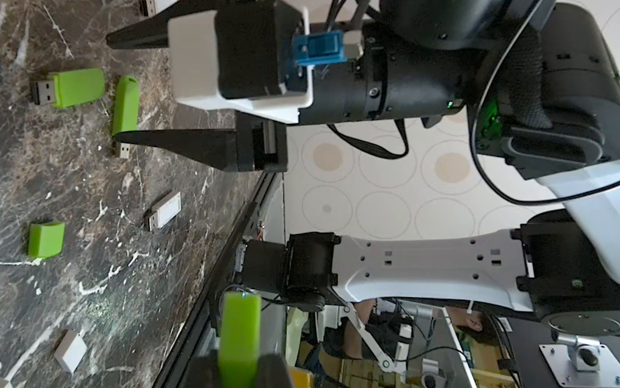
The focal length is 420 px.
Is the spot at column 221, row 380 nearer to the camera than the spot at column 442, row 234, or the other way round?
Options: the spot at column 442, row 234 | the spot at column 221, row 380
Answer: the spot at column 221, row 380
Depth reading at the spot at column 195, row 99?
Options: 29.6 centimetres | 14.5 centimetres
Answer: 14.5 centimetres
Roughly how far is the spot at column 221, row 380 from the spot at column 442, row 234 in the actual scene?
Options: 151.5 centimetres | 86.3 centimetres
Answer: 86.3 centimetres
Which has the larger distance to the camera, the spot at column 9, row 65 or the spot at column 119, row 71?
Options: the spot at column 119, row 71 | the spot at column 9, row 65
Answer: the spot at column 119, row 71
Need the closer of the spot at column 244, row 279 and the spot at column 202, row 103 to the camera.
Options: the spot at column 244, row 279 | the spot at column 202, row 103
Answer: the spot at column 202, row 103
